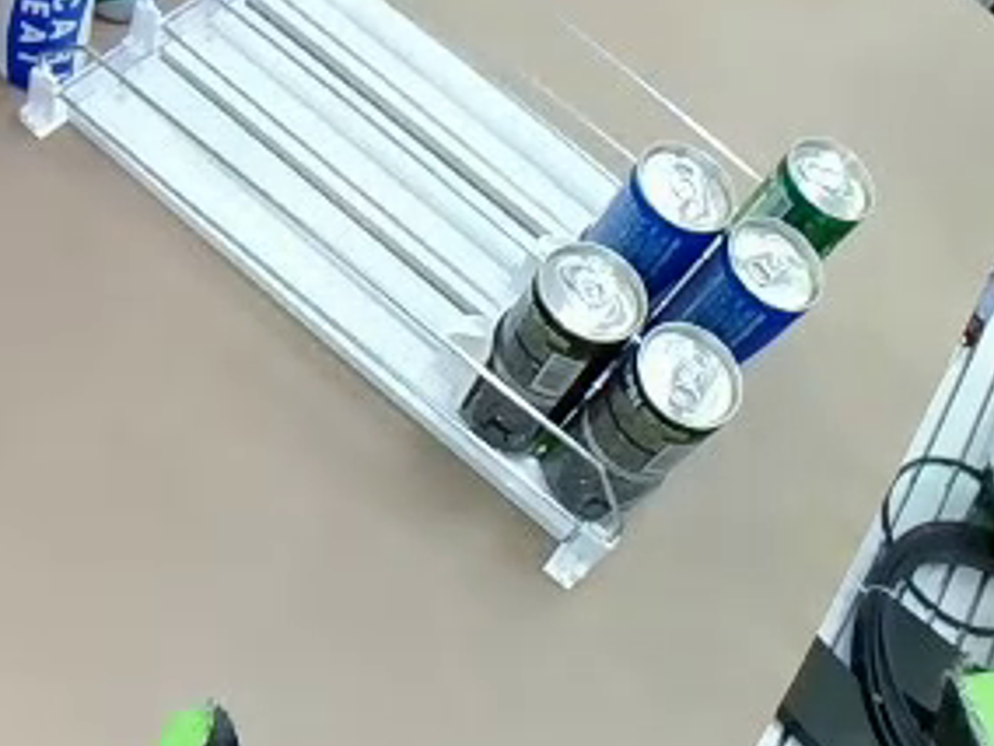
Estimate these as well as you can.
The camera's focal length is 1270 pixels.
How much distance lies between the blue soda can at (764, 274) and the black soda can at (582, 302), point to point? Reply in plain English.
The blue soda can at (764, 274) and the black soda can at (582, 302) are 0.090 meters apart.
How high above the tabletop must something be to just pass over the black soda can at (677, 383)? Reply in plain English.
The top of the black soda can at (677, 383) is 0.125 meters above the tabletop.
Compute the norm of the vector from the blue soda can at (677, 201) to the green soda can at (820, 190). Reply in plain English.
Between the blue soda can at (677, 201) and the green soda can at (820, 190), the distance is 0.088 meters.
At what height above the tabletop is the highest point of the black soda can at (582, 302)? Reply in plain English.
Measured up from the tabletop, the highest point of the black soda can at (582, 302) is at 0.126 meters.
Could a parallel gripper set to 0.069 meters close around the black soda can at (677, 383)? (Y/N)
Y
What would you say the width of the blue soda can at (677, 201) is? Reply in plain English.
Side to side, the width of the blue soda can at (677, 201) is about 0.064 meters.
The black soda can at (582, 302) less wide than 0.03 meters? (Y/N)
N
